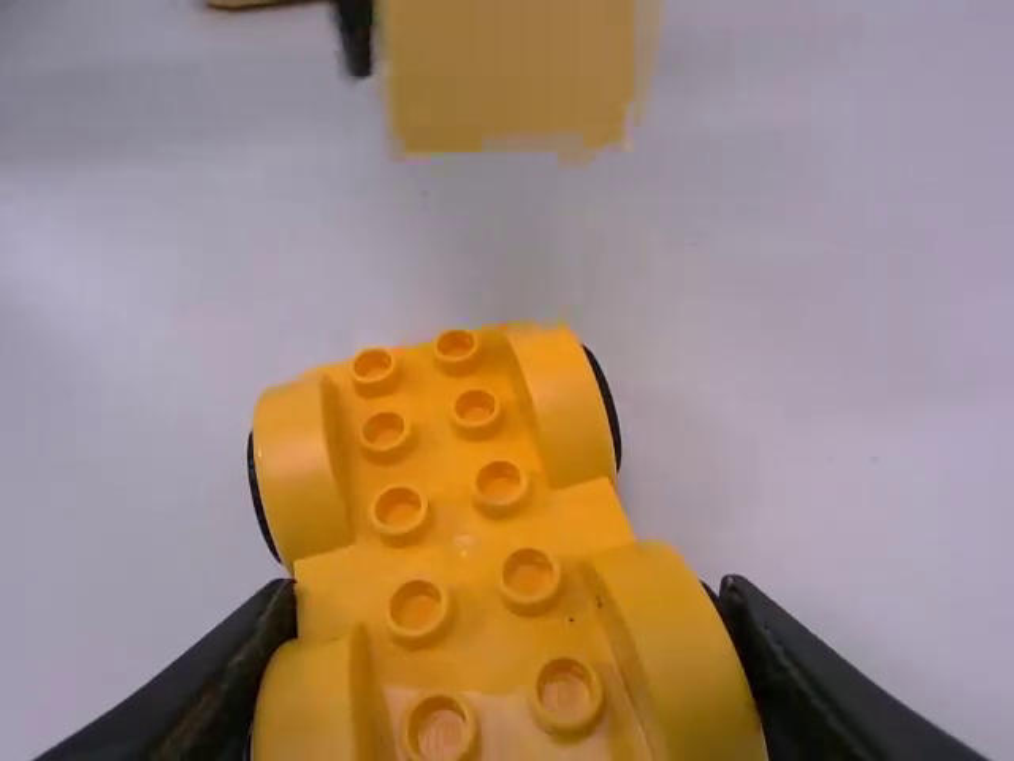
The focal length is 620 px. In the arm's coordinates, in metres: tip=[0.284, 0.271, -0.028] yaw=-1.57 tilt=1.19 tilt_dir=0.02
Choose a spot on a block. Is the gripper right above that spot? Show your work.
Block: at (515, 72)
Going straight down, the gripper lands at: (513, 615)
Error right in the image ≈ 0.004 m
Error up in the image ≈ 0.044 m
Image right, in the arm's axes = (cos(yaw), sin(yaw)) = (cos(-1.57), sin(-1.57)) = (0.001, -1.000)
Image up, in the arm's axes = (-sin(yaw), cos(yaw)) = (1.000, 0.001)
Move = error right × image right + error up × image up = 0.004 × (0.001, -1.000) + 0.044 × (1.000, 0.001) = (0.044, -0.004) m
Goal = tip + move = (0.284, 0.271) + (0.044, -0.004) = (0.328, 0.267) m
Distance to move = √(0.044² + (-0.004)²) = 0.044 m
Lined up (within 0.02 m)? 0.044 ≥ 0.02, so no
